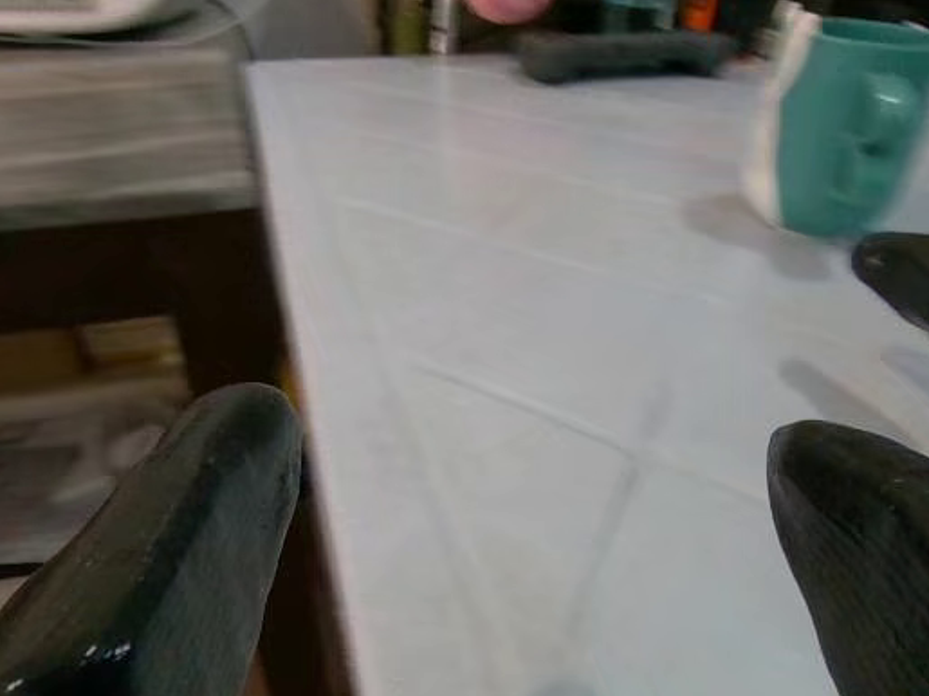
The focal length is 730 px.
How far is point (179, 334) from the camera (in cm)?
49.1
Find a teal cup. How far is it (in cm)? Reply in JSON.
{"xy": [855, 87], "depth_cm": 32.4}
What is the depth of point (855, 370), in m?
0.276
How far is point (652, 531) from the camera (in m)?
0.203
